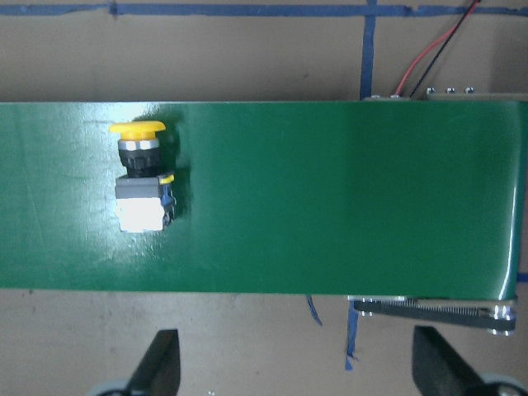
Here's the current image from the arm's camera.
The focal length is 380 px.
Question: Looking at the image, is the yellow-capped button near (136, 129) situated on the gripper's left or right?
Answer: Left.

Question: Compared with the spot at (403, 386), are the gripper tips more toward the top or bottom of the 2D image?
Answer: Top.

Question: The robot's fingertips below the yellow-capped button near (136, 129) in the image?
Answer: Yes.

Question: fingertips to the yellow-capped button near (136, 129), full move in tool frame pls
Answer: 10.5 centimeters left, 9.3 centimeters up and 12.7 centimeters forward.

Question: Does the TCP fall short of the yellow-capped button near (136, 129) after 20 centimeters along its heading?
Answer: no

